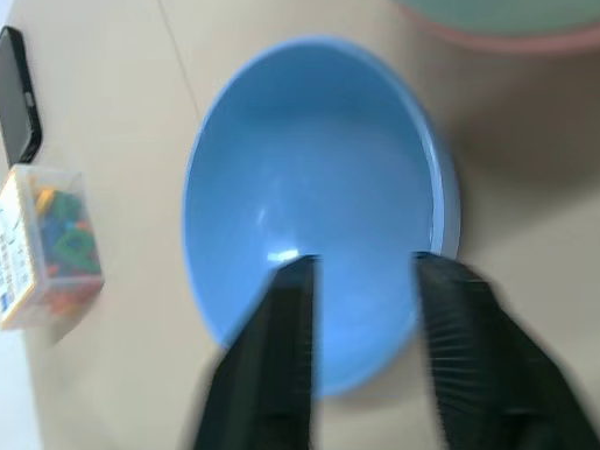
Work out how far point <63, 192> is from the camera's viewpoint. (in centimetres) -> 42.0
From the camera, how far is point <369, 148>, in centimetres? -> 20.0
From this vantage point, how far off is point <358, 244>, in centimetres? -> 20.6
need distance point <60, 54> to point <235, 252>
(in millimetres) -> 377
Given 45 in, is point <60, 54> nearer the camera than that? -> yes
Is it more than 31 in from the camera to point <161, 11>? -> no
